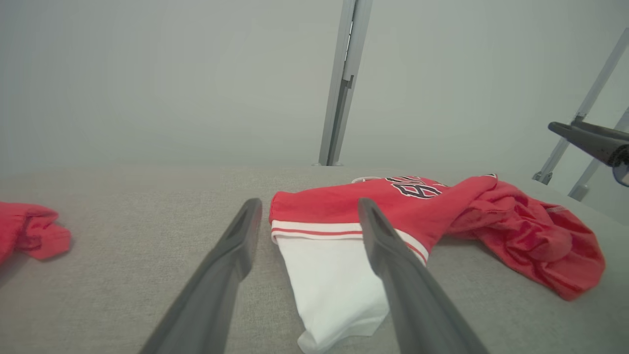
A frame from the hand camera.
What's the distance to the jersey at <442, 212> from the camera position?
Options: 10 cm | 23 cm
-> 23 cm
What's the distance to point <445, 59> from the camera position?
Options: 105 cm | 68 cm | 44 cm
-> 68 cm
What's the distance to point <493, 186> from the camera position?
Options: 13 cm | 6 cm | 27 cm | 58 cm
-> 27 cm
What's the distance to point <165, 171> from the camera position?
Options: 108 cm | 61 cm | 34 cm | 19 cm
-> 34 cm
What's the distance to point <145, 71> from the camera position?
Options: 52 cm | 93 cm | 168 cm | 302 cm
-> 52 cm
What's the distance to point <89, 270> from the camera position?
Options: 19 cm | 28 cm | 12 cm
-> 19 cm
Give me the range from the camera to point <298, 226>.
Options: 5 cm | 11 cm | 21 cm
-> 21 cm
